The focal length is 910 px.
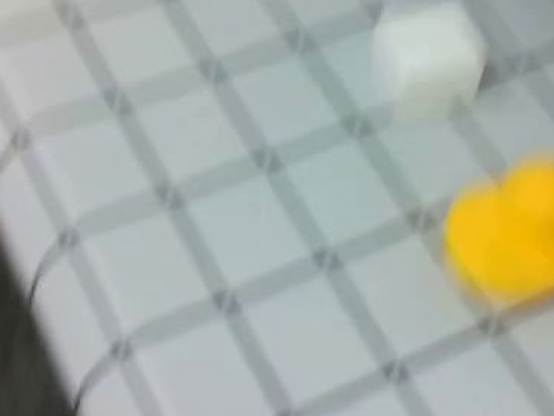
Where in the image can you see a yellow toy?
(514, 232)

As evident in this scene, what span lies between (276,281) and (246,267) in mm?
13

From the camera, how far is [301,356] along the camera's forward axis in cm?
33.8

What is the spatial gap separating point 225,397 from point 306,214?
80mm

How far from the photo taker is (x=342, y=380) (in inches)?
13.11

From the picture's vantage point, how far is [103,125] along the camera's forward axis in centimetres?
37.5

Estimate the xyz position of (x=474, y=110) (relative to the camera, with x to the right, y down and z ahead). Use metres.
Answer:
(0.085, -0.042, 0.388)

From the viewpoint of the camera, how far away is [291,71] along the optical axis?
39.7 cm

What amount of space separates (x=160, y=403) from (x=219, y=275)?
5.2cm

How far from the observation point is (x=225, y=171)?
372mm

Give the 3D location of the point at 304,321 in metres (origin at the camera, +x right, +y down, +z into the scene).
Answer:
(0.011, 0.043, 0.344)

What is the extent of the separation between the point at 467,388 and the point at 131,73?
0.619ft

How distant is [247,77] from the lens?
0.394 meters

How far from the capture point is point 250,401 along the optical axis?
329mm

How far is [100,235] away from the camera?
35.7cm
